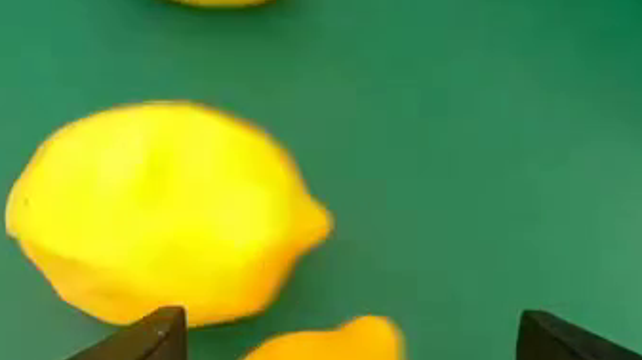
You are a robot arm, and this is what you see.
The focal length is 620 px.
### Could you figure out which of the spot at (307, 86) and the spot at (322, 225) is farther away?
The spot at (307, 86).

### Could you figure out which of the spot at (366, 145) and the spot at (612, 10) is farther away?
The spot at (612, 10).

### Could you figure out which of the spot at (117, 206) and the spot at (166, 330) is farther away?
The spot at (117, 206).

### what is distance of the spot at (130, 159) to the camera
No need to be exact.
About 13 centimetres.

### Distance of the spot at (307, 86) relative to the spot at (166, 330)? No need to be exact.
About 12 centimetres.

